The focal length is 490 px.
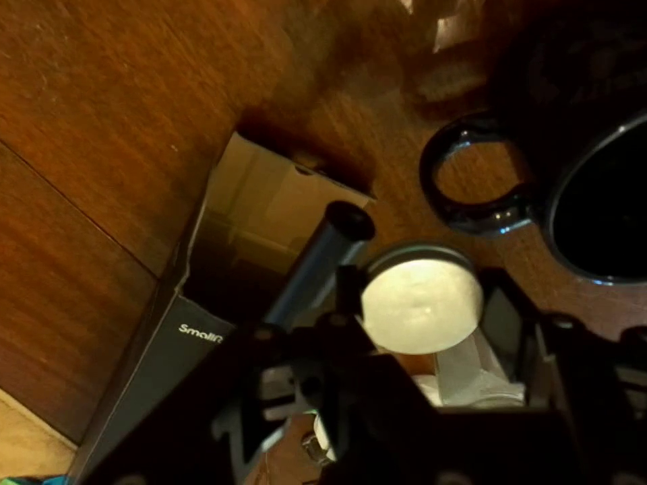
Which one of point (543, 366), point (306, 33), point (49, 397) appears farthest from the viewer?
point (49, 397)

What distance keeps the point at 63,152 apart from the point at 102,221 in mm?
49

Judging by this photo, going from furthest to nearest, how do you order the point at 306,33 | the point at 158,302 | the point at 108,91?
1. the point at 158,302
2. the point at 108,91
3. the point at 306,33

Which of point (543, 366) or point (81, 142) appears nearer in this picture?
point (543, 366)

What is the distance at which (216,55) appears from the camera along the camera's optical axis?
232mm

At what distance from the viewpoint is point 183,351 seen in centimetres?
27.6

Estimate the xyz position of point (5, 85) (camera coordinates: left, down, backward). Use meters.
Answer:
(0.156, -0.077, -0.245)

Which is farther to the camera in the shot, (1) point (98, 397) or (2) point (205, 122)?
(1) point (98, 397)

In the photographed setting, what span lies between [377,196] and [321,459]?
0.313 meters

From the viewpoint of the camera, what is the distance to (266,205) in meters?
0.286

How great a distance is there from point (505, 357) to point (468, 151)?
0.488ft

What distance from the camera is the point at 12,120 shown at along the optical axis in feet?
0.847

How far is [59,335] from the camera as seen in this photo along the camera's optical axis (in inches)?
15.05

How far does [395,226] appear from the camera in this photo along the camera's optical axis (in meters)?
0.301

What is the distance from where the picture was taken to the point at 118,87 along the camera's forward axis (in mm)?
244

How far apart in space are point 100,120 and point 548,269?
0.279 m

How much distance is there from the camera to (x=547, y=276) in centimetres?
32.3

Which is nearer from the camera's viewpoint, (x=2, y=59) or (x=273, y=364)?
(x=273, y=364)

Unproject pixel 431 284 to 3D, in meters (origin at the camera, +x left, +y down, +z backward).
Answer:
(-0.035, 0.013, -0.157)

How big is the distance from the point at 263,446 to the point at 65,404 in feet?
1.355

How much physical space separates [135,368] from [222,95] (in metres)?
0.165

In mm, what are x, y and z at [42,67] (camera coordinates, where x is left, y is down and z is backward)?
(134, -84, -238)

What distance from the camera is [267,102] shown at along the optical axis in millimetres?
247
